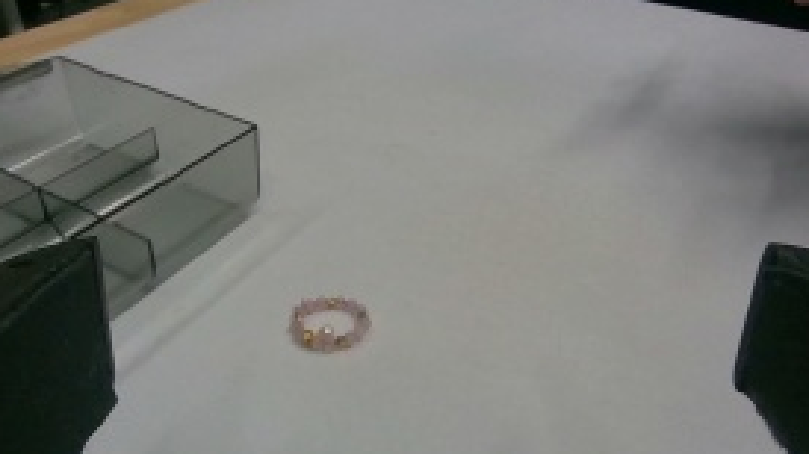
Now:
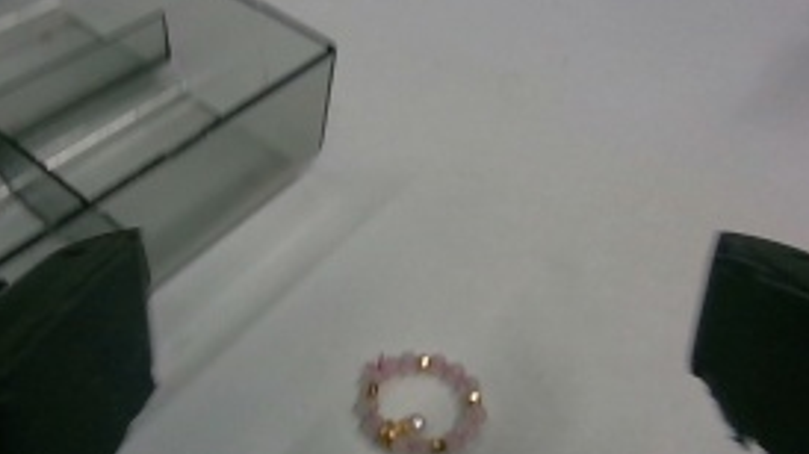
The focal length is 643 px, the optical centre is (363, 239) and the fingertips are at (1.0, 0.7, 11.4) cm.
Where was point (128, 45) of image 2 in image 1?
[126, 151]
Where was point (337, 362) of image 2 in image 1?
[275, 309]
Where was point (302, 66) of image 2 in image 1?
[236, 137]
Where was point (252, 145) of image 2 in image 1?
[213, 201]
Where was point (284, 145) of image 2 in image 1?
[234, 198]
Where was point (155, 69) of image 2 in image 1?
[148, 165]
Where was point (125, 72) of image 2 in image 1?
[127, 170]
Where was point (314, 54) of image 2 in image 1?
[243, 130]
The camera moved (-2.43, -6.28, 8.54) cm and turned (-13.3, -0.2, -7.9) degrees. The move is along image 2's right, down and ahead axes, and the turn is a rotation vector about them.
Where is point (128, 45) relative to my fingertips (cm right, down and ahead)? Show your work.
Same point in image 1: (126, 151)
Lens distortion: small
With the camera's turn undone = (126, 151) rotated by (13.3, 0.2, 7.9) degrees = (139, -43)
Shift in y = -43 - 45 = -88 px
Pixels from centre = -43 - 239 = -282 px
Depth = (focal length * move down - pixels from centre * move ahead) / shift = (643 * (-6.28) - (-282) * 8.54) / (-88) = (-4038.04 - (-2408.28)) / (-88) = -1629.76 / (-88) = 18.5 cm
Right of the camera = (x - centre x) * depth / focal length = (128 - 363) * 18.5 / 643 = -6.8 cm
Down from the camera = (y - centre y) * depth / focal length = (45 - 239) * 18.5 / 643 = -5.6 cm
From the fingertips = (right, down, depth) - fingertips = (-6.8, -5.6, 18.5) - (1.0, 0.7, 11.4) = (-7.8, -6.3, 7.1) cm
If I closed now, would that point be between the fingertips? no
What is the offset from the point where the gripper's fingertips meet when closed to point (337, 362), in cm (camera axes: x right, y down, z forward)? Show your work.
Same point in image 1: (275, 309)
Lens distortion: small
With the camera's turn undone = (275, 309) rotated by (13.3, 0.2, 7.9) degrees = (278, 147)
Shift in y = 147 - 362 = -215 px
Pixels from centre = 147 - 239 = -92 px
Depth = (focal length * move down - pixels from centre * move ahead) / shift = (643 * (-6.28) - (-92) * 8.54) / (-215) = (-4038.04 - (-785.68)) / (-215) = -3252.36 / (-215) = 15.1 cm
Right of the camera = (x - centre x) * depth / focal length = (337 - 363) * 15.1 / 643 = -0.6 cm
Down from the camera = (y - centre y) * depth / focal length = (362 - 239) * 15.1 / 643 = 2.9 cm
From the fingertips = (right, down, depth) - fingertips = (-0.6, 2.9, 15.1) - (1.0, 0.7, 11.4) = (-1.6, 2.2, 3.7) cm
If I closed now, would that point be between the fingertips? no
